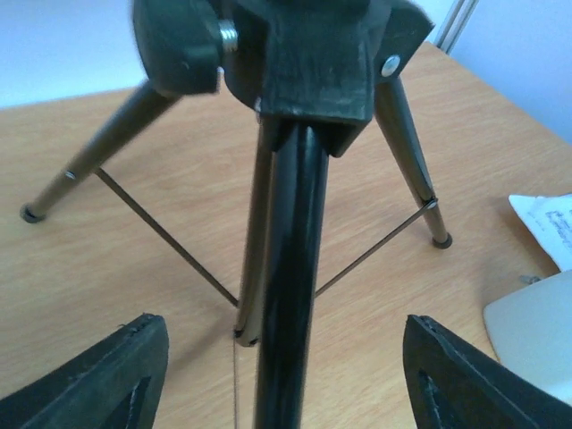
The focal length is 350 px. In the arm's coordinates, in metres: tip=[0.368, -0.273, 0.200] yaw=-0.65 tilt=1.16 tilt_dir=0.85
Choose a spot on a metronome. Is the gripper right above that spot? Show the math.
Metronome: at (536, 326)
Spot straight below the gripper: (285, 335)
Gap right in the image ~ 0.219 m
Gap up in the image ~ 0.074 m
Image right, in the arm's axes = (cos(yaw), sin(yaw)) = (cos(-0.65), sin(-0.65)) = (0.796, -0.605)
Image up, in the arm's axes = (-sin(yaw), cos(yaw)) = (0.605, 0.796)
Move = gap right * image right + gap up * image up = 0.219 * (0.796, -0.605) + 0.074 * (0.605, 0.796) = (0.219, -0.074) m
New position = tip + move = (0.368, -0.273) + (0.219, -0.074) = (0.587, -0.347) m
Distance to move = sqrt(0.219**2 + (-0.074)**2) = 0.231 m
Lined up (within 0.02 m)? 0.231 >= 0.02, so no
